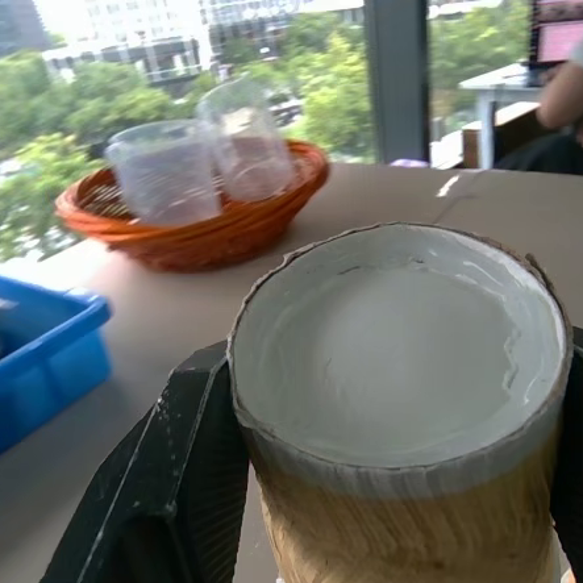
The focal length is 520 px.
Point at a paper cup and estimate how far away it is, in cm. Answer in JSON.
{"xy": [399, 358], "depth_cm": 8.3}
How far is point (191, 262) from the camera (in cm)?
49.3
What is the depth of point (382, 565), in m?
0.073
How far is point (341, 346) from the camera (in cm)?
8.6
